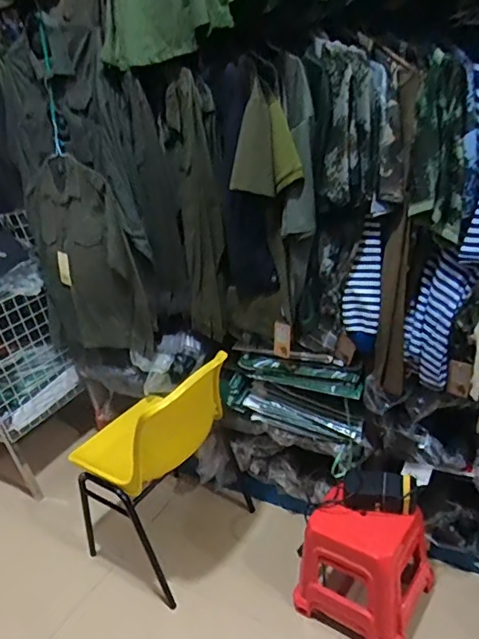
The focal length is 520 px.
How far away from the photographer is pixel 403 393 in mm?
1429

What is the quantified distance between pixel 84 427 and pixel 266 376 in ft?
4.534

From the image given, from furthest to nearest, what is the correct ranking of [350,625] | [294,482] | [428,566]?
[294,482] → [428,566] → [350,625]

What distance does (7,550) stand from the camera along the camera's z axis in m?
1.981

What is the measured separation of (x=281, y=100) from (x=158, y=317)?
819 mm

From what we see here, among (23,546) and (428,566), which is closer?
(428,566)

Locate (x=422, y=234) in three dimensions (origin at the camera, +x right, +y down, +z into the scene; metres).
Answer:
(0.427, -0.194, 1.242)

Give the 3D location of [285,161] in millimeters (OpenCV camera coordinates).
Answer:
(118, -396, 1366)

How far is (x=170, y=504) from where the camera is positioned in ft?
6.862

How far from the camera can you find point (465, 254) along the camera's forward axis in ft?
3.956

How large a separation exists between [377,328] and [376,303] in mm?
66

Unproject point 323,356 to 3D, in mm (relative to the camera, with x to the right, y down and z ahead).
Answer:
(247, 111, 1527)

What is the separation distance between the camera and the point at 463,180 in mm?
1157

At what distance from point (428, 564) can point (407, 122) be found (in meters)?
1.324

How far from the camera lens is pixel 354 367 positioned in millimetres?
1511

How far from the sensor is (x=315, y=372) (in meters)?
1.546

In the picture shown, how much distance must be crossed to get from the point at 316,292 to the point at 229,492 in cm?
103.2

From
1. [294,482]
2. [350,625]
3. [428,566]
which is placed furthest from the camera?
[294,482]

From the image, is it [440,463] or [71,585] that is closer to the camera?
[440,463]

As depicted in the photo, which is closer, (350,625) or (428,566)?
(350,625)

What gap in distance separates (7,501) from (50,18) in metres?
1.839

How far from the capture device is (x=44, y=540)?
199.6 cm

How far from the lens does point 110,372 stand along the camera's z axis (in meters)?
2.077
